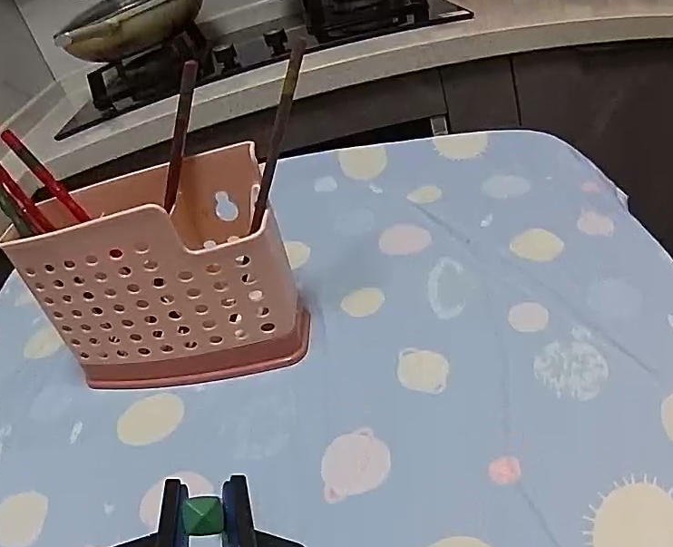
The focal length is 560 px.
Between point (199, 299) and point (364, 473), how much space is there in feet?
0.501

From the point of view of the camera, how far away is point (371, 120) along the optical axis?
33.41 inches

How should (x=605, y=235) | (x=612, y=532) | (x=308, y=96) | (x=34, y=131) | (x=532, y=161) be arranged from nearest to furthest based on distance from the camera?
(x=612, y=532) → (x=605, y=235) → (x=532, y=161) → (x=308, y=96) → (x=34, y=131)

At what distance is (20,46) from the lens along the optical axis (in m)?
1.125

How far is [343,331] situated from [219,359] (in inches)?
3.58

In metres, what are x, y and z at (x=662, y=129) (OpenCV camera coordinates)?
(0.603, -0.276, 0.876)

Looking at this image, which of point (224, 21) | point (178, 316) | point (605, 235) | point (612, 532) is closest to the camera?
point (612, 532)

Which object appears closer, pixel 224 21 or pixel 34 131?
pixel 34 131

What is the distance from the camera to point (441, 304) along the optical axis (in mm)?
407

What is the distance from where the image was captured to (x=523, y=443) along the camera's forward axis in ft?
0.981

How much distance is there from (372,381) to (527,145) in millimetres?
354

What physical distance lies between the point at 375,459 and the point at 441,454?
38 mm

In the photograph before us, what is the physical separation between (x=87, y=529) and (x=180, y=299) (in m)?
0.162

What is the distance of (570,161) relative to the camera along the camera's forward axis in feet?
1.793

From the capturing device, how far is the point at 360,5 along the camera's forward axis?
991mm

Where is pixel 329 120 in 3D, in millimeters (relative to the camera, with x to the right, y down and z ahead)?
(-3, -234, 841)

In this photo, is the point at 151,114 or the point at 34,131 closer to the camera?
the point at 151,114

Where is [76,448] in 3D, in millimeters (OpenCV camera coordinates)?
(-186, 125, 361)

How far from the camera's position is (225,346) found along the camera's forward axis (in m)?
0.383

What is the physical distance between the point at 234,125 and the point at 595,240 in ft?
1.863

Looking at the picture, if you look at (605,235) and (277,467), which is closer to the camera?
(277,467)

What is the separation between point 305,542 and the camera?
0.275 metres

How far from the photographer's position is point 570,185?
507mm
